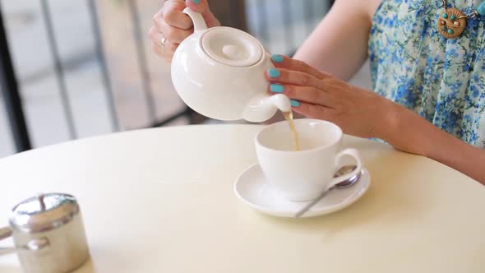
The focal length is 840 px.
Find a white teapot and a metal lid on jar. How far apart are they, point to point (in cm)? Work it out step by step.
White teapot: at (224, 74), depth ≈ 100.5 cm
Metal lid on jar: at (43, 212), depth ≈ 87.0 cm
Gap across the image ≈ 23.9 cm
Depth gap = 100.5 - 87.0 = 13.5 cm
Straight-line distance = √(gap across the image² + depth gap²) = √(23.9² + 13.5²) = 27.4 cm
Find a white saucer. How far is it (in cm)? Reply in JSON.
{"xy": [287, 208], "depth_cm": 96.3}
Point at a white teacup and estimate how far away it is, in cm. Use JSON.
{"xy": [304, 161], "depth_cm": 93.3}
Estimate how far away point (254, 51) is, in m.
1.04
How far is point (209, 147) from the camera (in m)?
1.17
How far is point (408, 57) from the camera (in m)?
1.38
